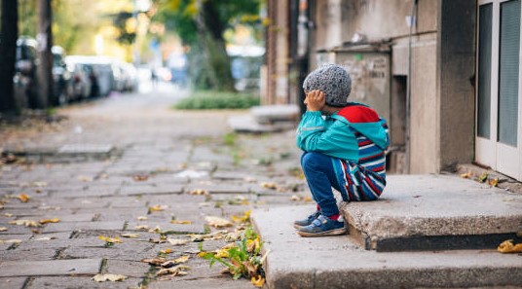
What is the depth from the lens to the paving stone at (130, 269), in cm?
459.4
